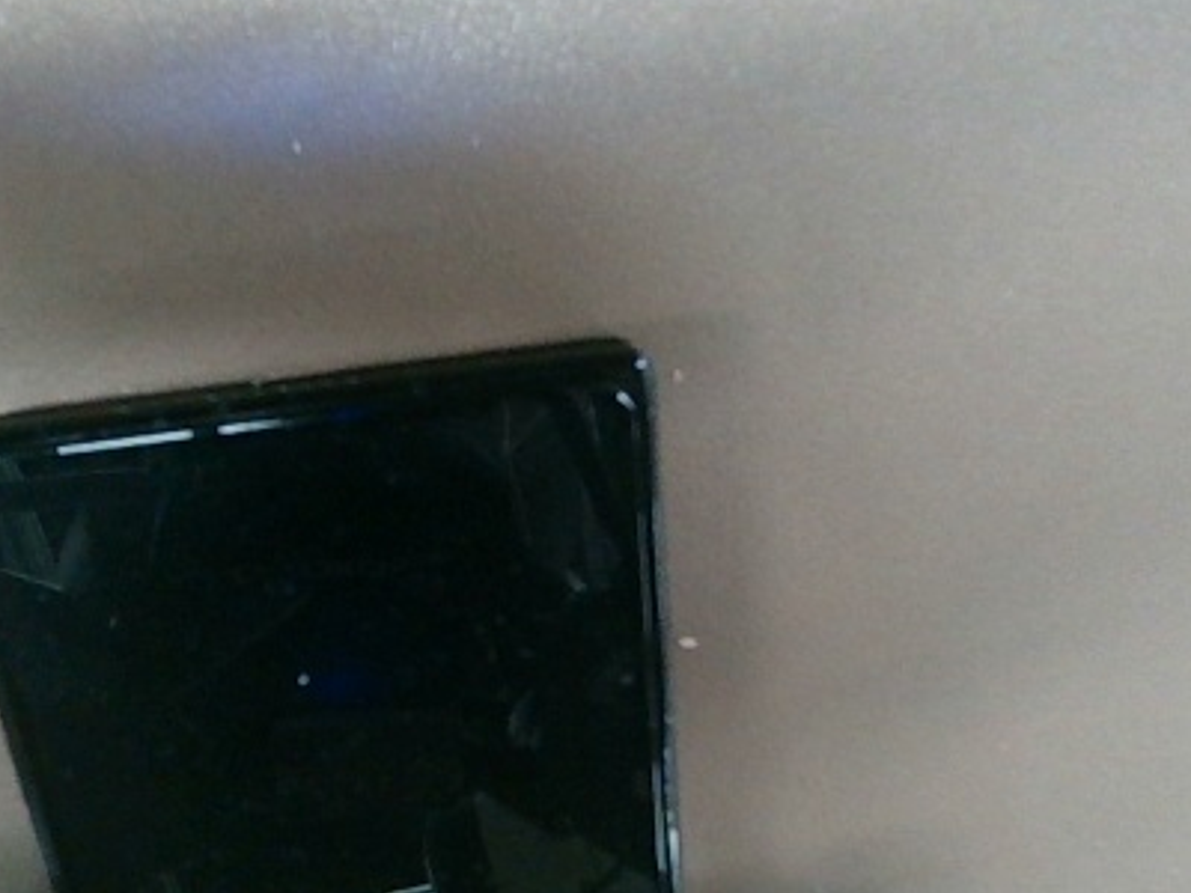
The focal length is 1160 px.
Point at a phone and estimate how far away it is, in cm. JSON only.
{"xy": [320, 635], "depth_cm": 12.0}
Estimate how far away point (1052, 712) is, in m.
0.147
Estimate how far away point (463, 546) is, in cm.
11.9
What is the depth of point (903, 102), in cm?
11.7
